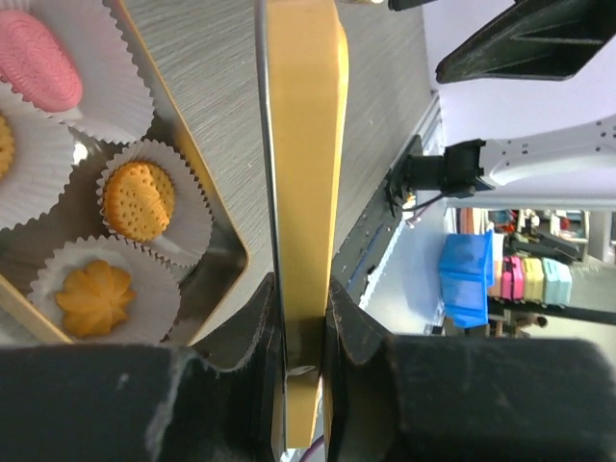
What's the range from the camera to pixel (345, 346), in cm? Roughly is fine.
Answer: ~8 cm
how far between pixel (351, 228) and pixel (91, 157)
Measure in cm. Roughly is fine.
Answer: ~36 cm
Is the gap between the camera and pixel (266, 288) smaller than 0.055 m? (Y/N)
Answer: N
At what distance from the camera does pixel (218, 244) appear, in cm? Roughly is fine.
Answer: ~27 cm
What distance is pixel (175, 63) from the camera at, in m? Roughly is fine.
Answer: ~0.26 m
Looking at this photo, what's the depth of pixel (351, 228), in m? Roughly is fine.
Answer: ~0.52 m
